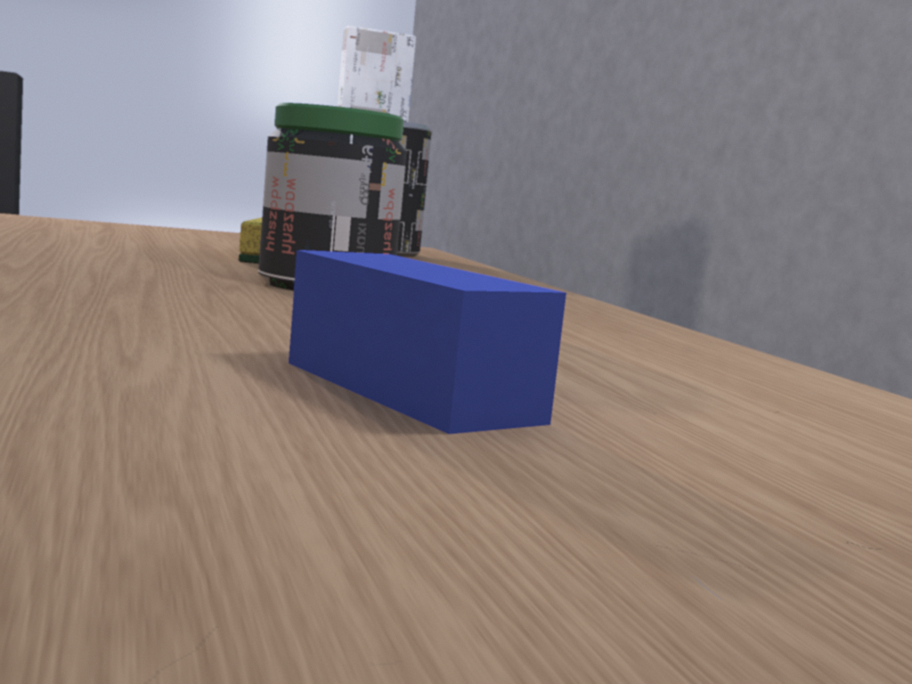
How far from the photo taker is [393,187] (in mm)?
574

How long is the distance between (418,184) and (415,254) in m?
0.065

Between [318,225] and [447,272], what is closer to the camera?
[447,272]

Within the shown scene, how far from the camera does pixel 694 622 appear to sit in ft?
0.557

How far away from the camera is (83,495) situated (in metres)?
0.201

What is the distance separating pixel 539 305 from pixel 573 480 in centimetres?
6.4

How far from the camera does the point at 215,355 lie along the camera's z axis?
1.176 ft

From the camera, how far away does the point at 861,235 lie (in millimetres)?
2940

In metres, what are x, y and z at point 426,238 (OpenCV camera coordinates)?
(-0.164, -0.572, 5.359)

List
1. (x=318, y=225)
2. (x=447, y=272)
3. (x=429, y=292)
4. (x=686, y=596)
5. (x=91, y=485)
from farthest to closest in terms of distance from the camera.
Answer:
(x=318, y=225) → (x=447, y=272) → (x=429, y=292) → (x=91, y=485) → (x=686, y=596)

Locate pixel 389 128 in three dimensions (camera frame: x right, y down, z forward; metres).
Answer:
(-0.039, -0.124, 0.567)

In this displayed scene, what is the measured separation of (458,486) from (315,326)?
0.414 ft

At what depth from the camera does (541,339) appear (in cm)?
29.5

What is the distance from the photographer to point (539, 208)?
4.417 m

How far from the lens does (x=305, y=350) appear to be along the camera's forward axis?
13.70 inches

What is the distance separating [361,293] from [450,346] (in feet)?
0.167

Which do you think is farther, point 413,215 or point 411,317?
point 413,215

